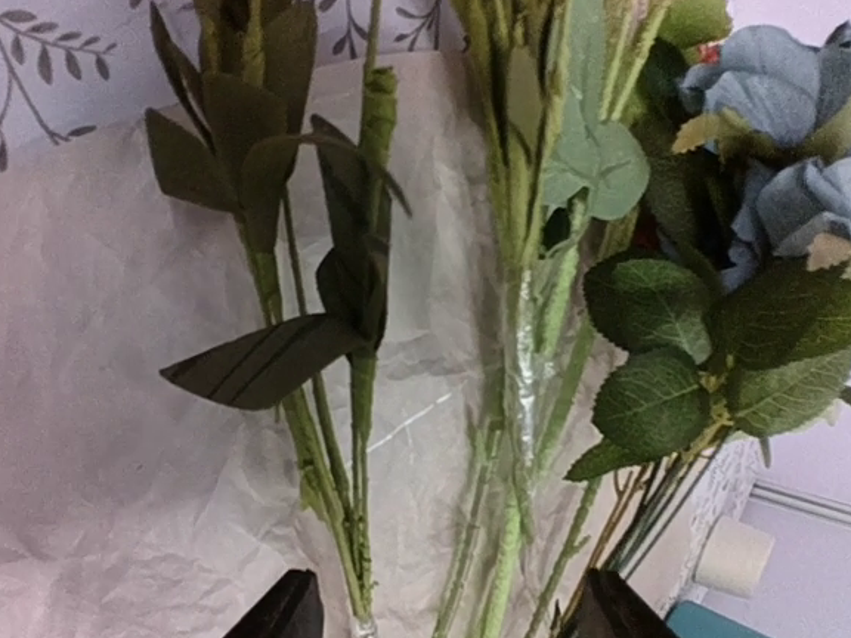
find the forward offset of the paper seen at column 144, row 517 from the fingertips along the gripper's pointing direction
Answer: Approximately 5 millimetres
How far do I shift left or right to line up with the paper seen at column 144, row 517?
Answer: Left: 69 millimetres
